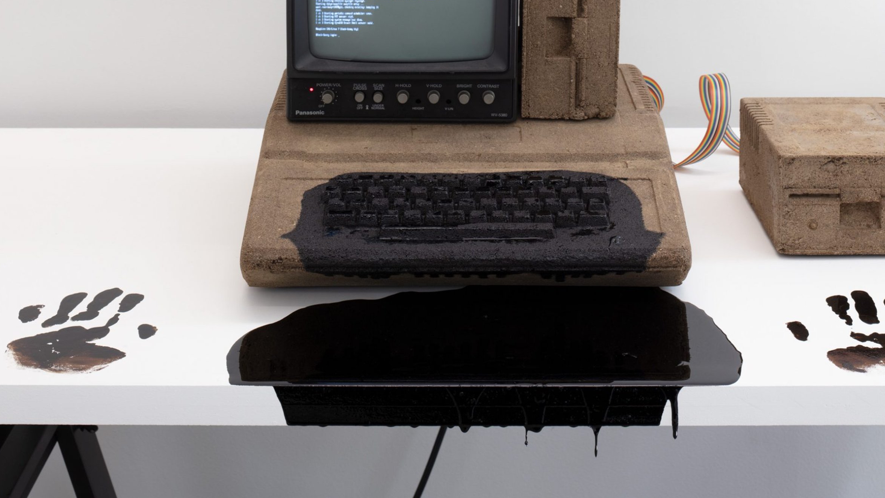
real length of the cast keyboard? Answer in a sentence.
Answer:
It's about 0.8 feet long.
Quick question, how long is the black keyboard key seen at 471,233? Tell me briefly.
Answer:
Somewhere around 0.5 feet.
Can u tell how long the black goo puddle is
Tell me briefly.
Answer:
1.4 feet end to end.
